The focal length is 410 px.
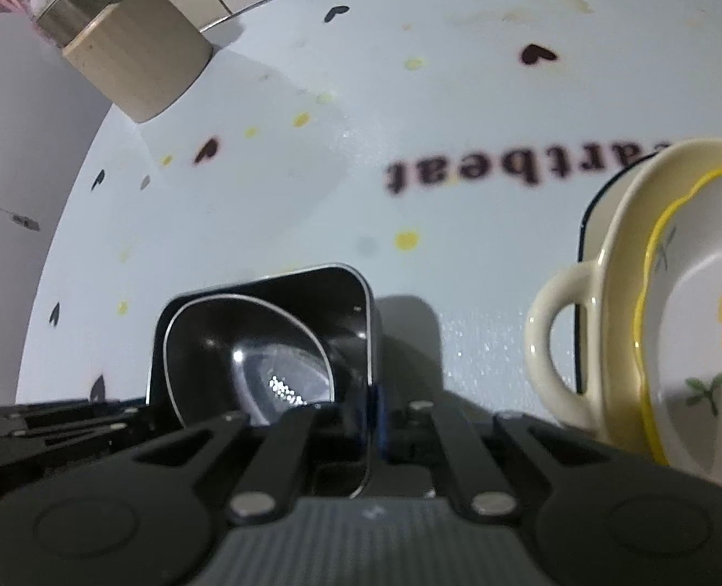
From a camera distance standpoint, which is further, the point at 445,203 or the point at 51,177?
the point at 51,177

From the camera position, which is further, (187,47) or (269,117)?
(187,47)

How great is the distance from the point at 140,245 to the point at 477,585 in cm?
33.0

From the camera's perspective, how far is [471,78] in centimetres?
21.5

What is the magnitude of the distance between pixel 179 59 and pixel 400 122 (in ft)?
1.033

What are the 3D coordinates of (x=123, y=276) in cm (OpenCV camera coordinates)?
(-19.4, -1.4, 29.2)

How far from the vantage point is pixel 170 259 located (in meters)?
0.269

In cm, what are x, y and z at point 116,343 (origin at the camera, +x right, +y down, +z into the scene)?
(-18.8, 3.8, 26.9)

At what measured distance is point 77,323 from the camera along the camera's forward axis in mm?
307

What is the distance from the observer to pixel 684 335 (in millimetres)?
122

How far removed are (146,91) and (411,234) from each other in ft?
1.233

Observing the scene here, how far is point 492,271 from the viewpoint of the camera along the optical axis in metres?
0.172

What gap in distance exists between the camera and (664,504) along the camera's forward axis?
4.6 centimetres

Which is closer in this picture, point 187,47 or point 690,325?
point 690,325

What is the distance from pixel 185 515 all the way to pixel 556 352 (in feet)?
0.471

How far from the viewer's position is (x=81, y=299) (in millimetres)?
317

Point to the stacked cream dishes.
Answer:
[624, 228]

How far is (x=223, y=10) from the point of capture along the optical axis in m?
1.746
